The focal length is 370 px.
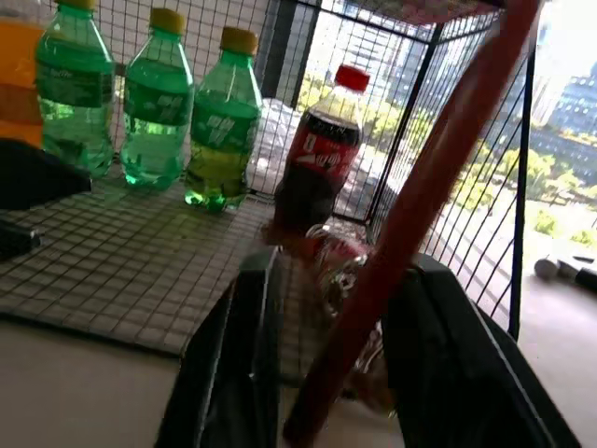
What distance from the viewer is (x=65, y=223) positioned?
26.5cm

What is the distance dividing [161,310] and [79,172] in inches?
3.61

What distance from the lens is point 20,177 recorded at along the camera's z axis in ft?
0.481

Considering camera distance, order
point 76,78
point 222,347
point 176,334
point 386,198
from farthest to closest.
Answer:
point 386,198 > point 76,78 > point 176,334 > point 222,347

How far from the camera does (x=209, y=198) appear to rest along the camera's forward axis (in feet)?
1.137

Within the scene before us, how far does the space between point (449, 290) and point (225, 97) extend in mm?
282

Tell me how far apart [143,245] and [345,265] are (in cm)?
14.7

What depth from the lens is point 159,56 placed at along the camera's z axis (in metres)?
0.314

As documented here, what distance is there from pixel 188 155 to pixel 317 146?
13.4 cm

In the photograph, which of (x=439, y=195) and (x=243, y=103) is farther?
(x=243, y=103)

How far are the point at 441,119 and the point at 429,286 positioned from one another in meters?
0.031

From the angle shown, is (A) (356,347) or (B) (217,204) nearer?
(A) (356,347)

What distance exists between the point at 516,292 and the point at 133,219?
0.269 metres

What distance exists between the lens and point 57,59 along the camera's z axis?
292mm

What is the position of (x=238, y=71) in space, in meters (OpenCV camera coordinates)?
(-0.047, -0.130, 0.310)

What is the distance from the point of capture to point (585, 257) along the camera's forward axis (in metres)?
0.499

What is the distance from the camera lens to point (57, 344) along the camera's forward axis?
17.1 cm

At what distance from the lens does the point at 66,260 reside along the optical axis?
22.7cm

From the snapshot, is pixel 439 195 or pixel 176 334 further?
pixel 176 334

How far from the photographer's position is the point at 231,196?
1.148 feet

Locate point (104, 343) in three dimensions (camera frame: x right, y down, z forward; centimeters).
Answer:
(-9.3, 5.9, 17.9)

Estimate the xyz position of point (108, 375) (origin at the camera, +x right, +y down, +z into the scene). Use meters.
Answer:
(-0.083, 0.068, 0.164)

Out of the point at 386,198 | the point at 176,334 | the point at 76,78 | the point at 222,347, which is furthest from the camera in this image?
the point at 386,198
